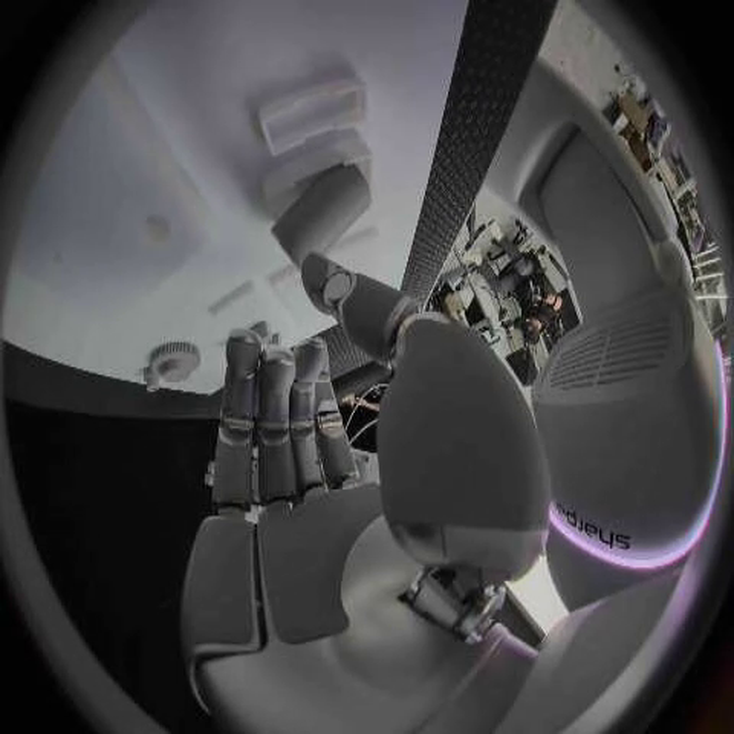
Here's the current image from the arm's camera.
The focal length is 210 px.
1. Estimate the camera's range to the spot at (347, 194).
105mm.
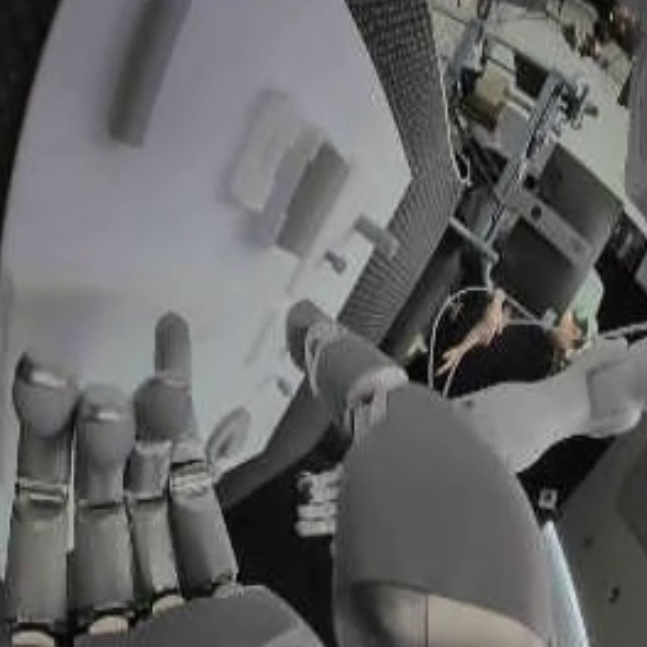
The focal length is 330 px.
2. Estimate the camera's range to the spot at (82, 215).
112mm.
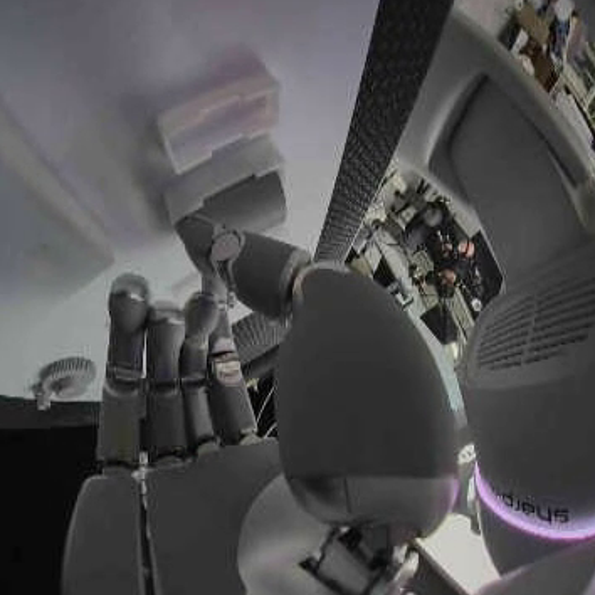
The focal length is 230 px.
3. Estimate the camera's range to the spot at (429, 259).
2480mm.
